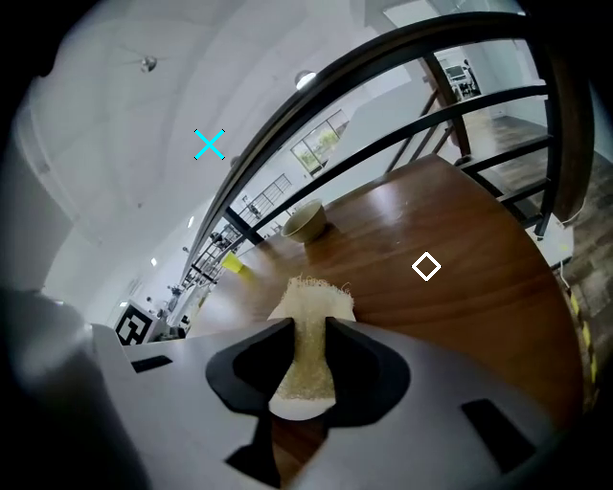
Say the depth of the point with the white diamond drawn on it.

around 12.4 centimeters

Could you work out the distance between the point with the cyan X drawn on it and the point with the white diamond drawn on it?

around 540.8 centimeters

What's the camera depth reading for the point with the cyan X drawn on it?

around 326.4 centimeters

